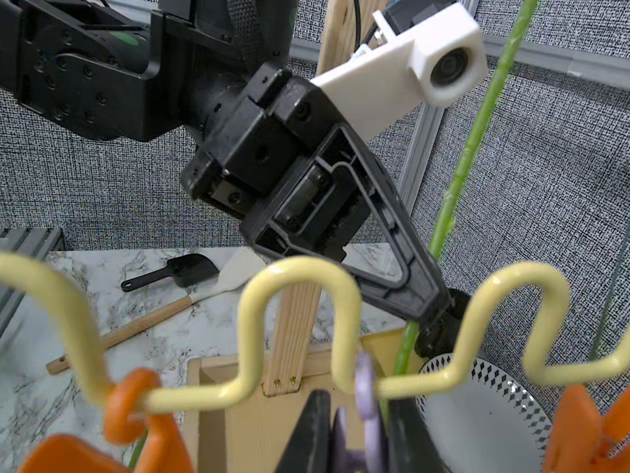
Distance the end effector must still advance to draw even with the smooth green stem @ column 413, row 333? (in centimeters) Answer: The smooth green stem @ column 413, row 333 is 3.1 centimeters ahead.
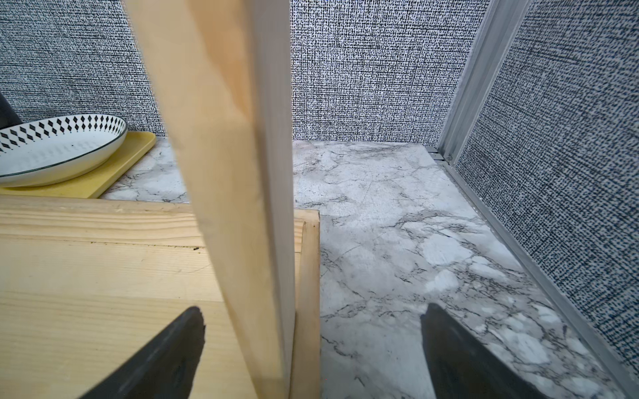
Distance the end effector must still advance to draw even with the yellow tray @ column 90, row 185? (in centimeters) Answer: The yellow tray @ column 90, row 185 is 22.8 centimeters ahead.
